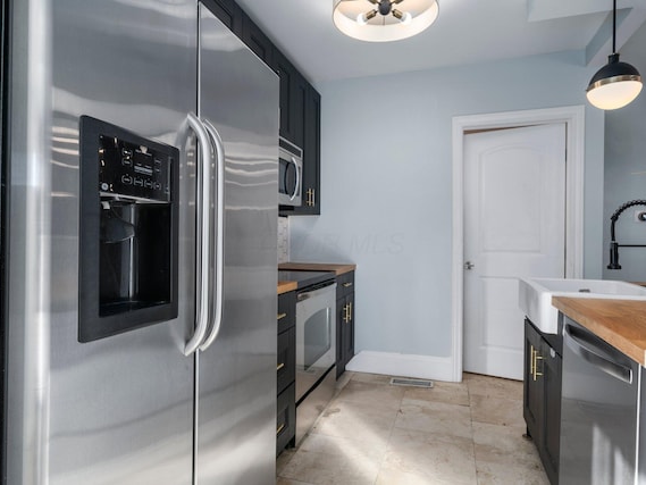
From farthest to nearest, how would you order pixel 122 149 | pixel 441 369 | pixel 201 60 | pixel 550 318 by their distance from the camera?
1. pixel 441 369
2. pixel 550 318
3. pixel 201 60
4. pixel 122 149

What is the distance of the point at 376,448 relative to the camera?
2.01m

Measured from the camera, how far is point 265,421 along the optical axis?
1370 mm

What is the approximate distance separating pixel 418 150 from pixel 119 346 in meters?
2.73

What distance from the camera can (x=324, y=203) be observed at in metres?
3.30

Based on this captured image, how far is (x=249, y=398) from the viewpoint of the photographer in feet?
4.11

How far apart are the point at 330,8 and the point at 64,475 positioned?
7.79ft

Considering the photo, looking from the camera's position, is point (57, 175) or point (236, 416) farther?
point (236, 416)

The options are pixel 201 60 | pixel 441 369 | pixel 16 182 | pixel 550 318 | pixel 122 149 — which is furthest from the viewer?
pixel 441 369

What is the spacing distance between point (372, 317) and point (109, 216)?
2.63 m

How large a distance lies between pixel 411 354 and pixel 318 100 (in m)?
2.24

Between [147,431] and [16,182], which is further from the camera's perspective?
[147,431]

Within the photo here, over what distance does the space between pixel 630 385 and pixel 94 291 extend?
3.84 ft

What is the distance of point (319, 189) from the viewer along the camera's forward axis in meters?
3.29

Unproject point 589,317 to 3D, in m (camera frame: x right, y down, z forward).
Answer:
(0.77, 0.22, 1.09)

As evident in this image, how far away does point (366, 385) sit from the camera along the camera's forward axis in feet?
9.43

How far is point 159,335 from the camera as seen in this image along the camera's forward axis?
0.86 m

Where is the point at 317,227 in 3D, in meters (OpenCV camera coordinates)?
(-0.05, -0.13, 3.33)

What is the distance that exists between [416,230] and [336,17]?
67.4 inches

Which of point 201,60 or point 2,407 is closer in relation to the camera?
point 2,407

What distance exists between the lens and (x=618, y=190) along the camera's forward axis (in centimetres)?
333

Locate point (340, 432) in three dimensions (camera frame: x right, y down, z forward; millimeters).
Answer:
(98, 1076, 2178)

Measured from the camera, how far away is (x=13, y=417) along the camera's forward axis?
0.63 m
